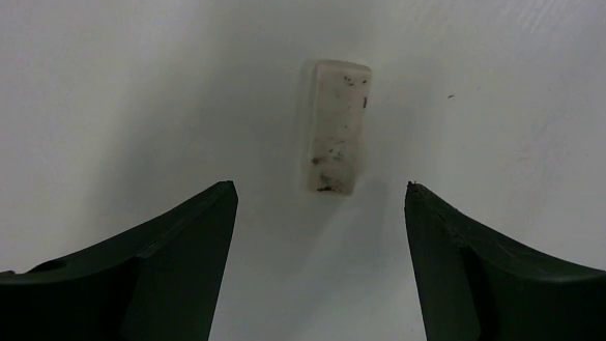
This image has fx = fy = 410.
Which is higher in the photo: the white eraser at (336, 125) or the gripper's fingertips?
the white eraser at (336, 125)
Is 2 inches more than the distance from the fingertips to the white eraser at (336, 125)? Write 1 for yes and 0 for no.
1
